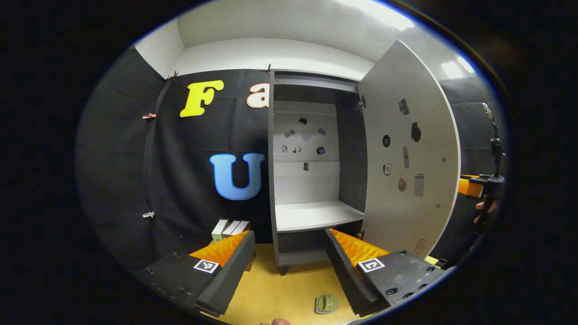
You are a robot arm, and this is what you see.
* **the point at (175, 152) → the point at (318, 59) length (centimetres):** 140
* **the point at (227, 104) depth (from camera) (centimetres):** 80
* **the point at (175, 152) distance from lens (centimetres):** 69
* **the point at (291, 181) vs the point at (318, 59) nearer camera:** point at (291, 181)
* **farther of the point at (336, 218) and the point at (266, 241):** point at (266, 241)
